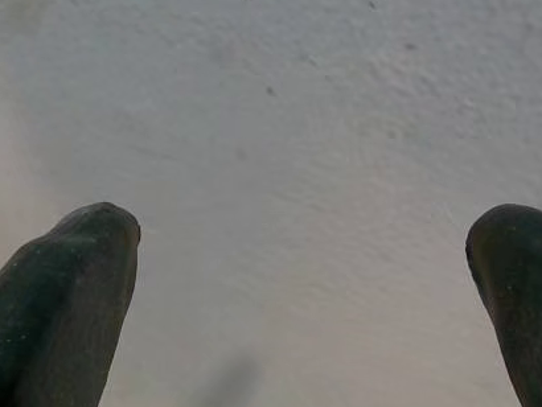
- The spot at pixel x=306, y=184: how much farther than the spot at pixel x=343, y=75? Use centimetres.
- 3.0 cm farther.
- please estimate depth for the spot at pixel x=83, y=13
Use centimetres.
- Roughly 20.4 cm from the viewpoint.
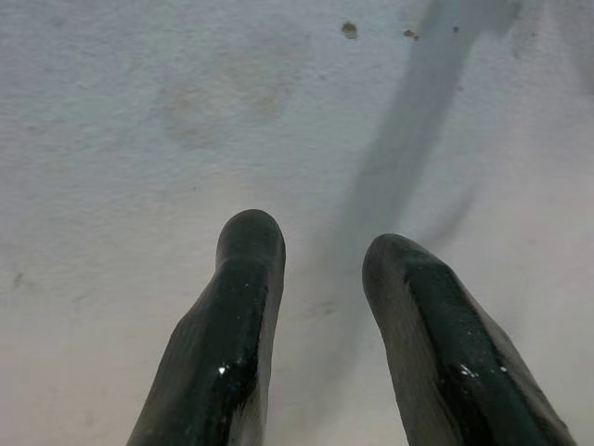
- The spot at pixel x=166, y=226: how much farther than the spot at pixel x=275, y=230? Use centimetres.
- 11.7 cm farther.
- please estimate depth for the spot at pixel x=177, y=202
Use centimetres.
- Roughly 21.2 cm from the viewpoint.
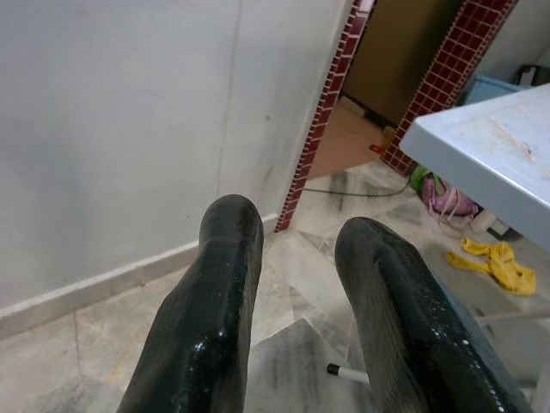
- The spot at pixel x=274, y=193: how much farther than the spot at pixel x=308, y=59? Use centimetres.
- 25.4 cm farther.
- please estimate depth for the spot at pixel x=90, y=104
Use centimetres.
- Roughly 62.4 cm from the viewpoint.
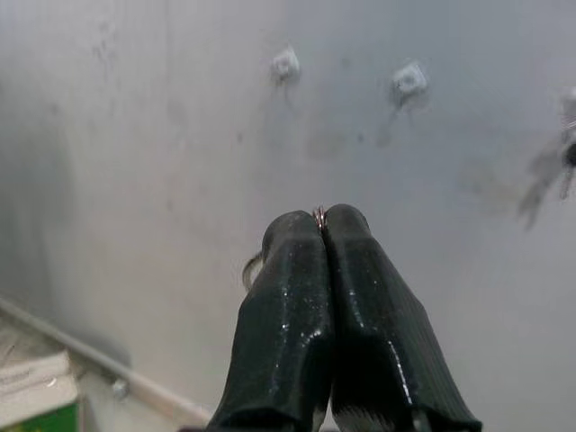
- please estimate depth for the spot at pixel x=189, y=183
Use centimetres.
- Roughly 84.7 cm from the viewpoint.
